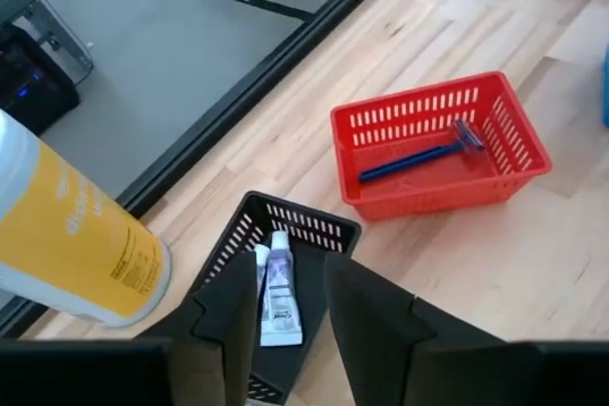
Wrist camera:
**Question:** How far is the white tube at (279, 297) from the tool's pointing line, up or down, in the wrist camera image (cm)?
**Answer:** Offset is 12.7 cm down.

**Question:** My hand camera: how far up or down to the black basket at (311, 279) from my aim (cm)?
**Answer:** I'd say 12.1 cm down.

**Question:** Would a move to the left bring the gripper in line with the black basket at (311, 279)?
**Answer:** no

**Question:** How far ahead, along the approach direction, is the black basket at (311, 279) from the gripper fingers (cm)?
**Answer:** The black basket at (311, 279) is 19.7 cm ahead.

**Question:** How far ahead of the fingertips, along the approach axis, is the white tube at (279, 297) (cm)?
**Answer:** Around 17.7 cm to go.

